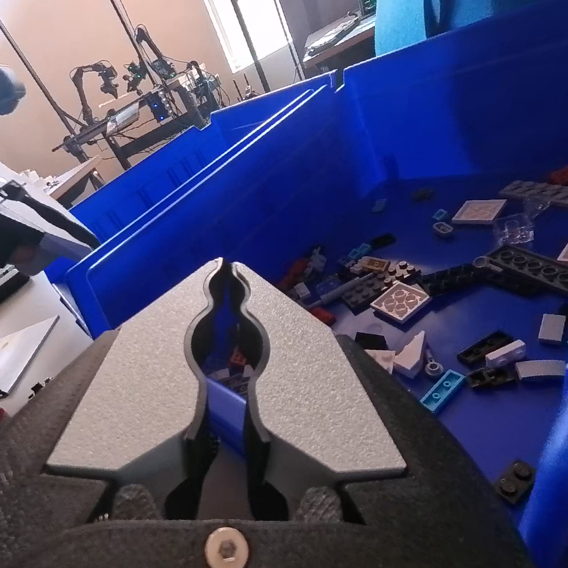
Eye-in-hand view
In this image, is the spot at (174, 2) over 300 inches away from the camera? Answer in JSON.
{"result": false}
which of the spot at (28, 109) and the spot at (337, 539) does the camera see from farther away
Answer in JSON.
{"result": "spot at (28, 109)"}
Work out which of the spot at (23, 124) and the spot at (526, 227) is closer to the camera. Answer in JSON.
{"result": "spot at (526, 227)"}
